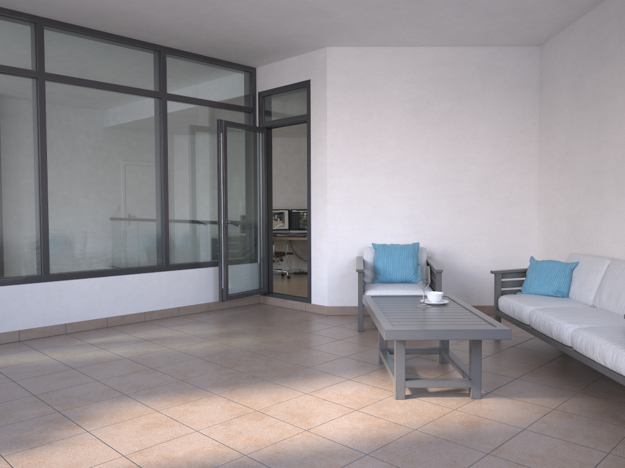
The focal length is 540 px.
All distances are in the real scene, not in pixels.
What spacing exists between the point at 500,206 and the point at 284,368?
10.7 feet

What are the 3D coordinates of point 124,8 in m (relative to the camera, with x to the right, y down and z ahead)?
(-1.63, -1.95, 4.69)

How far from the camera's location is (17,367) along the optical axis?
3979mm

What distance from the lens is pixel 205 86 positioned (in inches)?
242

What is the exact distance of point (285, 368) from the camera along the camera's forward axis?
392 centimetres

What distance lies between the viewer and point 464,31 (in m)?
5.31

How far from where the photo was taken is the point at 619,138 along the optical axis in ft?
14.2

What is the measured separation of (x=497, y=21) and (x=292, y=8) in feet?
6.30

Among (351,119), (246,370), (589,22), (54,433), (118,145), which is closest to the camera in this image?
(54,433)

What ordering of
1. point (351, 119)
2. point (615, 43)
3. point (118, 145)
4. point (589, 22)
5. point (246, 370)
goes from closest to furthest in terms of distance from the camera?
point (246, 370), point (615, 43), point (589, 22), point (118, 145), point (351, 119)

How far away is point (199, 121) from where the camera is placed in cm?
610

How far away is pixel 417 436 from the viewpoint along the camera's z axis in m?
2.73

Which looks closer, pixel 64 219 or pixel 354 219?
pixel 64 219

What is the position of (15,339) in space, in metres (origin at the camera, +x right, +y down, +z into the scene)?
(-2.61, 0.92, 4.75)

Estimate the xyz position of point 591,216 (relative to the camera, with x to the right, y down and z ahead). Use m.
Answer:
(2.46, -0.15, 4.76)

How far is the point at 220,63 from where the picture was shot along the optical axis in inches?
246

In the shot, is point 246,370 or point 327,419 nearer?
point 327,419

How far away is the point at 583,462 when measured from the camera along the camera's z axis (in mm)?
2434

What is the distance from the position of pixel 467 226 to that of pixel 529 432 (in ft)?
11.0

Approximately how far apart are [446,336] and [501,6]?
10.3ft

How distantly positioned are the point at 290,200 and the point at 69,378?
7284 mm

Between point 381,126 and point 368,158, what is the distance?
367 millimetres

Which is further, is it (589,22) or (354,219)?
(354,219)
